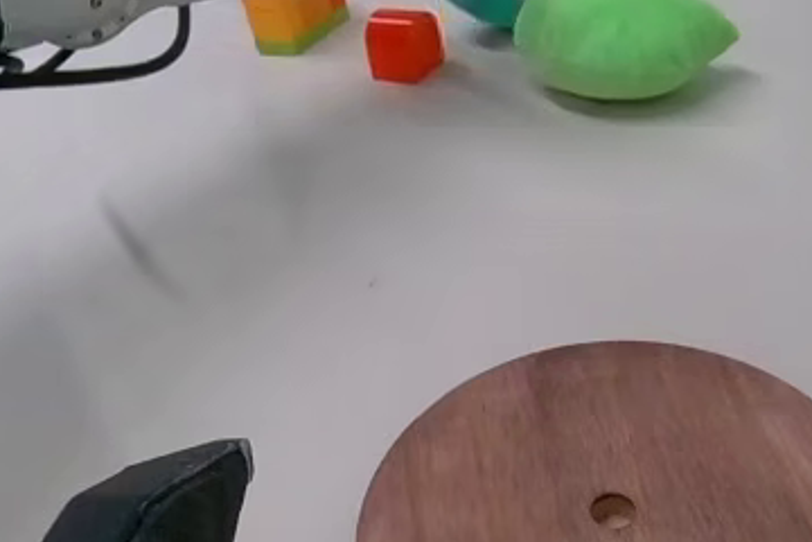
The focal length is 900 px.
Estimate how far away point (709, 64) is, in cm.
44.4
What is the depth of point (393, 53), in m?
0.473
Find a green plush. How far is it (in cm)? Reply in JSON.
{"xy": [607, 32], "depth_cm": 39.6}
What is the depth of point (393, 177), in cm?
40.1
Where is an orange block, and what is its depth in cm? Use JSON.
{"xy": [402, 46], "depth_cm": 46.8}
